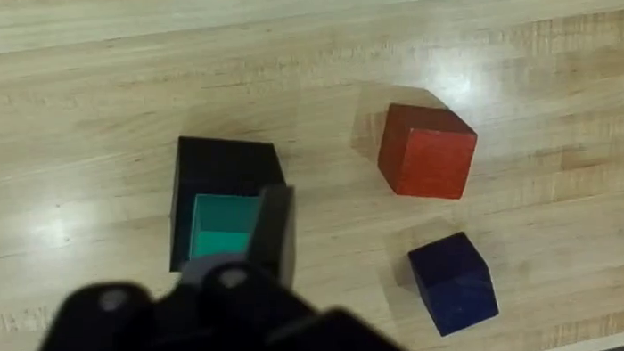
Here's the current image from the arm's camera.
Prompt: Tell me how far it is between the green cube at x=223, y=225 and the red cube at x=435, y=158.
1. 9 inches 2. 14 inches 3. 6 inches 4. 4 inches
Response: 3.

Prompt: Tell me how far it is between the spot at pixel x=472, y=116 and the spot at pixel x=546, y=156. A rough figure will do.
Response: 3 inches

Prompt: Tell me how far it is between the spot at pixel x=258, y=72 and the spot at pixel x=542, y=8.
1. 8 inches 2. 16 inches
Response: 1.

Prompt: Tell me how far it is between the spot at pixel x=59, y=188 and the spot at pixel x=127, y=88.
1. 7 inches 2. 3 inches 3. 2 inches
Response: 2.

